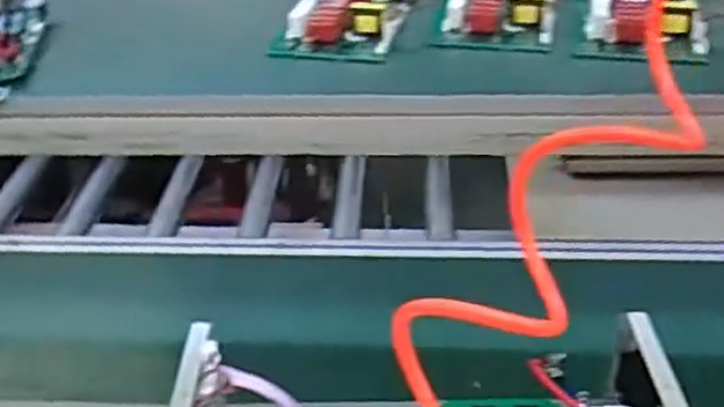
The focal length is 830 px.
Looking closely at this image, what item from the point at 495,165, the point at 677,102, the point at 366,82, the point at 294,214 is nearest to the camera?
the point at 677,102

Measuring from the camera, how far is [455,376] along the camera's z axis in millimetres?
994

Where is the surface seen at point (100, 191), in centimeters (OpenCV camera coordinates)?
(-44.7, -2.1, 140.3)

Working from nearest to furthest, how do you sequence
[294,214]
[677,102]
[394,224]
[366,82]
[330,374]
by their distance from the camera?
[677,102] → [366,82] → [330,374] → [394,224] → [294,214]

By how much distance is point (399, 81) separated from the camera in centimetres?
85.6

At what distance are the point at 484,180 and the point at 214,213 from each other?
99.3cm

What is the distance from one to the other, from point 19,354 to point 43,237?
1.015 feet

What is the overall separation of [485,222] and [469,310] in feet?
3.122

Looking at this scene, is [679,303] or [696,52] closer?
[696,52]

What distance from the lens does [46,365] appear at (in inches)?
39.13

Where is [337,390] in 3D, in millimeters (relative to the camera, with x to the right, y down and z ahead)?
(-29, 219, 966)

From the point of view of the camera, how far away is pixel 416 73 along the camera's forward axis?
85.0cm

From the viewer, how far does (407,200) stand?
1712 mm

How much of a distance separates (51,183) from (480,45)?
1261 mm

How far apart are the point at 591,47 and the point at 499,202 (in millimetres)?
622

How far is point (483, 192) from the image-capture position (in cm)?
140.4

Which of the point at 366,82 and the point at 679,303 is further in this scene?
the point at 679,303

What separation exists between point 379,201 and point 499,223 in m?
0.367

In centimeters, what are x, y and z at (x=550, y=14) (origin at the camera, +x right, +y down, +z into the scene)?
(18.8, -18.9, 83.8)

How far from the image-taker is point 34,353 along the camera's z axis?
101.6 centimetres

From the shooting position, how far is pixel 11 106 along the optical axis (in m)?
0.768

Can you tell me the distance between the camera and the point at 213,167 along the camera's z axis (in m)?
2.177

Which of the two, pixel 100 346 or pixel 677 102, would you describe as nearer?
pixel 677 102
